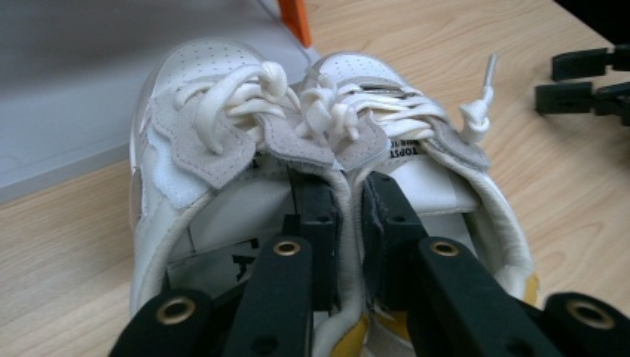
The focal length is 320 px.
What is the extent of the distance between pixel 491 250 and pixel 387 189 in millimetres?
50

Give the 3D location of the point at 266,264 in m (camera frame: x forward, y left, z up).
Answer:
(0.064, 0.010, -0.017)

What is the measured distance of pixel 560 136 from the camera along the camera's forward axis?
275 millimetres

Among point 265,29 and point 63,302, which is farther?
point 265,29

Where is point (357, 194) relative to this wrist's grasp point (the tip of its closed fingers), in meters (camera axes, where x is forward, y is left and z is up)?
(-0.015, -0.003, 0.003)

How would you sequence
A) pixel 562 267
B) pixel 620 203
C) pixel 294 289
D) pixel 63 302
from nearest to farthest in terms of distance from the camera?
pixel 294 289, pixel 63 302, pixel 562 267, pixel 620 203

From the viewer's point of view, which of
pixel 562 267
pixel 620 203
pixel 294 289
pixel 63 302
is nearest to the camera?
pixel 294 289

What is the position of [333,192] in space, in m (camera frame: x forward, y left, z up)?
(0.095, -0.005, -0.004)

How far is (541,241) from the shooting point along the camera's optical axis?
0.718ft

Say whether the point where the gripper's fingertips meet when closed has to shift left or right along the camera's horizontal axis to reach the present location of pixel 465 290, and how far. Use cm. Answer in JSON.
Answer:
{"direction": "right", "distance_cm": 1.7}

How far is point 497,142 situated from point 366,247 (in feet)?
0.730

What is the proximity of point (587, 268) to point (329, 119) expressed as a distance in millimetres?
226

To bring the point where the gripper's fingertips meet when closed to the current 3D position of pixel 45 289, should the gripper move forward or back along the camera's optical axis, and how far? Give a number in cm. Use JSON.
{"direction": "forward", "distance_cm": 4.6}

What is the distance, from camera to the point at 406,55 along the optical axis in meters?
0.297

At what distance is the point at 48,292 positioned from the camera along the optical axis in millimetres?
159

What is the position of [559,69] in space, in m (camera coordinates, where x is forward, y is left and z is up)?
(0.301, -0.230, 0.103)

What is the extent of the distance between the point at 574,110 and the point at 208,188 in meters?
0.302

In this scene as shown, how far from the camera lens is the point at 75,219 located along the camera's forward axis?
17.8 centimetres

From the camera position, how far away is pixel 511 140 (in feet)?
0.864

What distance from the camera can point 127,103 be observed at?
8.39 inches

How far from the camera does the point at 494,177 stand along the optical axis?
24.0 centimetres

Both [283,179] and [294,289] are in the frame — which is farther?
[283,179]

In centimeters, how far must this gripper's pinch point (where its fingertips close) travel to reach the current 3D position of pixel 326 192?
2.5

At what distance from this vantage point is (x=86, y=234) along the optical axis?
0.575 feet

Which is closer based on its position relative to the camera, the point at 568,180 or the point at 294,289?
the point at 294,289

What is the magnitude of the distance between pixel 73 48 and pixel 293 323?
0.272 meters

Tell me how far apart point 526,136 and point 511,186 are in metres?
0.060
